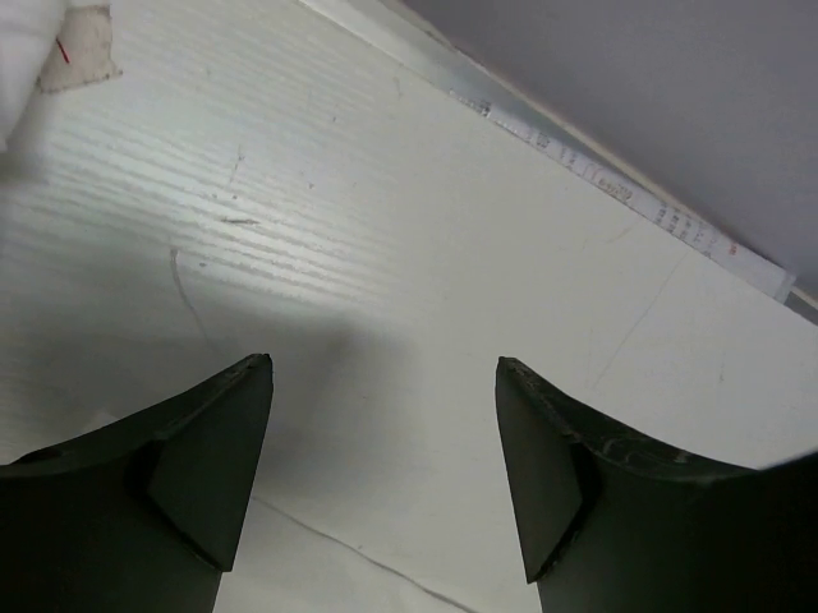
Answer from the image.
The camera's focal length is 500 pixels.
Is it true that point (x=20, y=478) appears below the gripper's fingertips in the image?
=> yes
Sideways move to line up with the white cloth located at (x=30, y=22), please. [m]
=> left: 0.102
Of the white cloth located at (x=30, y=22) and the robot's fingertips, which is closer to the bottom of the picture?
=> the robot's fingertips
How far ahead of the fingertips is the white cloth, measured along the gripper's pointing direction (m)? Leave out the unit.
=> 0.067
